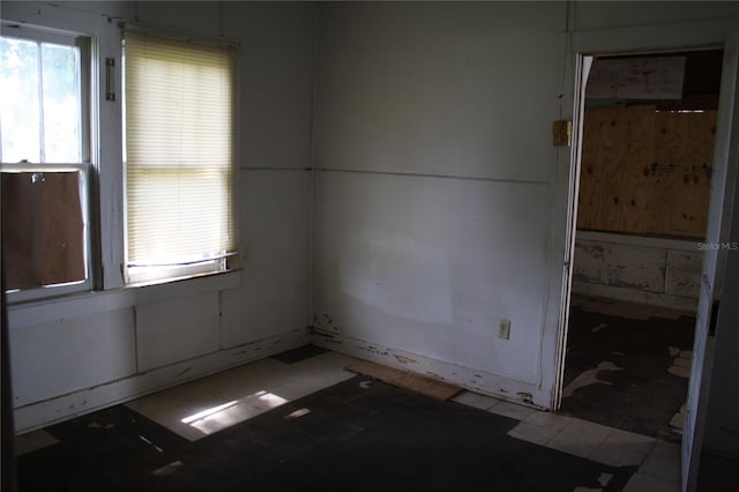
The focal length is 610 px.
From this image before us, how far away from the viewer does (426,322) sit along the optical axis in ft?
14.2

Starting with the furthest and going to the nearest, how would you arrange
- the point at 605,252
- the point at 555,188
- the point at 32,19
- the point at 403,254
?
the point at 605,252
the point at 403,254
the point at 555,188
the point at 32,19

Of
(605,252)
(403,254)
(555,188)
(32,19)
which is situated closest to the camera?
(32,19)

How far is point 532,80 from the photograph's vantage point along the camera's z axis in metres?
3.71

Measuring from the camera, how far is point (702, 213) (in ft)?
20.7

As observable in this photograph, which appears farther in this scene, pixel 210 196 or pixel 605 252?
pixel 605 252

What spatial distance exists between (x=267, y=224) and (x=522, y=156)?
1.89 meters

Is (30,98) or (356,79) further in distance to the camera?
(356,79)

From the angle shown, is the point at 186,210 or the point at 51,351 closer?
the point at 51,351

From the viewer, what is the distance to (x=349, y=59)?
4527 millimetres

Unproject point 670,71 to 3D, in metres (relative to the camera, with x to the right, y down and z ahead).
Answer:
(2.42, -1.41, 4.95)

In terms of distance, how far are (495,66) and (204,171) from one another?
78.2 inches

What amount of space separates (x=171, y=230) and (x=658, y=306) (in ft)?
16.4

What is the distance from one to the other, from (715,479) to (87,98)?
389 cm

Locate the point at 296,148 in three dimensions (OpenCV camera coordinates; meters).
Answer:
(-0.56, -0.74, 4.66)

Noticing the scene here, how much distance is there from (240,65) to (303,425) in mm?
2402

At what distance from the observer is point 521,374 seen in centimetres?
391

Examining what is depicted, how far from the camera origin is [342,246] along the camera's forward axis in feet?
15.5

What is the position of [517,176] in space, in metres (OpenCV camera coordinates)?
(0.92, -0.43, 3.82)

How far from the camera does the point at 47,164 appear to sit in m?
3.26

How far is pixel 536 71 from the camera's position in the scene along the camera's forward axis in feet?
12.1

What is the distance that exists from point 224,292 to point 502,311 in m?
1.90

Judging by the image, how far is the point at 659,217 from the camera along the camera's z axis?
21.4ft
